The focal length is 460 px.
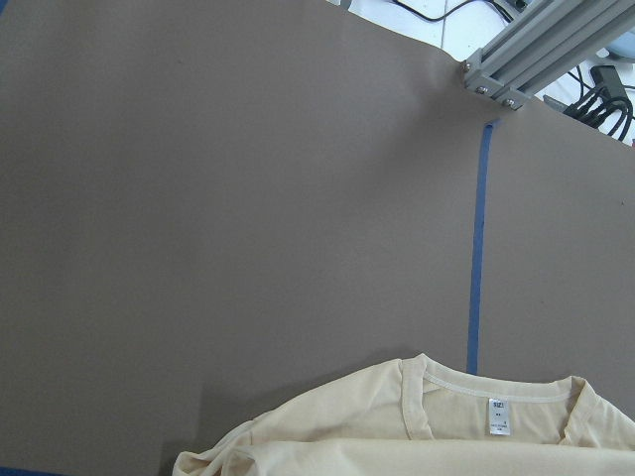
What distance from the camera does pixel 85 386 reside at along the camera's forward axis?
0.266m

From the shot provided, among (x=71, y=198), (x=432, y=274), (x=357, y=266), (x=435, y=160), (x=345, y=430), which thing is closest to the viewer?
(x=71, y=198)

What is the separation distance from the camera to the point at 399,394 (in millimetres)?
333

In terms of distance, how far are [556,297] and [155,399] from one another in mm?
349

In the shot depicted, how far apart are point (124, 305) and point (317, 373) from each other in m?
0.135

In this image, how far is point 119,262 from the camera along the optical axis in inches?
11.44

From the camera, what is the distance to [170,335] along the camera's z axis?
0.954 feet

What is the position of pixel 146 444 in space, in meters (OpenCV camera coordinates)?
(-0.101, 0.120, 0.270)

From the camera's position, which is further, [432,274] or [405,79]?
[405,79]

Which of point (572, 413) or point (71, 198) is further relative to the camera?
point (572, 413)

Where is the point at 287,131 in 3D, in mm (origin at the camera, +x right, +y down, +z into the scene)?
(-24, -86, 361)

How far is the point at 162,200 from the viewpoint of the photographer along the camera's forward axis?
0.311 metres

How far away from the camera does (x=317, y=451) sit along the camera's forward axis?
30.1 centimetres

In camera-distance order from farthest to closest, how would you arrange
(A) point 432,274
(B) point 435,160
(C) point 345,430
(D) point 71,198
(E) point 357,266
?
(B) point 435,160
(A) point 432,274
(E) point 357,266
(C) point 345,430
(D) point 71,198

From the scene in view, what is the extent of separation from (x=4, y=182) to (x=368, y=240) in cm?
24.7

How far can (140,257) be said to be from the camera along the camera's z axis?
0.296 metres

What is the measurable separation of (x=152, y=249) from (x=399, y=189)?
202 mm

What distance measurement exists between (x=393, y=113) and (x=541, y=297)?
0.211m

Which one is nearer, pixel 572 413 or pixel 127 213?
pixel 127 213

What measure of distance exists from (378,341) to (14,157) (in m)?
0.271

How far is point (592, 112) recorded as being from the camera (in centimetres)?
62.1

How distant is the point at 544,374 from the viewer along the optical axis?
38.9cm

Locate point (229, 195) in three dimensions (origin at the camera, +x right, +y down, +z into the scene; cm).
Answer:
(-6.3, -3.2, 33.0)
